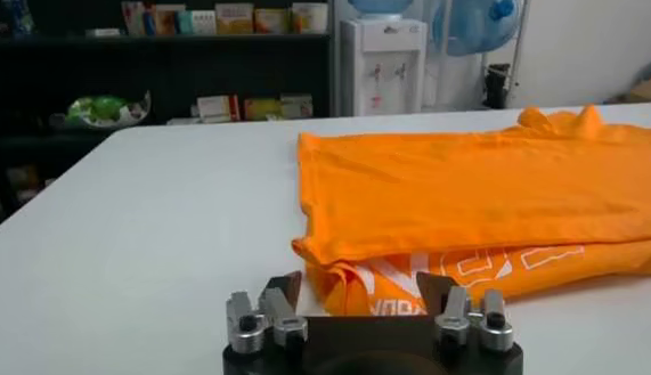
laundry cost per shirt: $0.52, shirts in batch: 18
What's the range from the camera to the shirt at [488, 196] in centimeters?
Around 37 cm

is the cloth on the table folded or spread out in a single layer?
it's folded over on itself.

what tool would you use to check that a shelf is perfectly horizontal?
a spirit level

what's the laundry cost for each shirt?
$0.52 per shirt

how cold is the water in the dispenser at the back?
i can't tell the water's temperature from a photo.

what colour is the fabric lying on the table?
the fabric is orange.

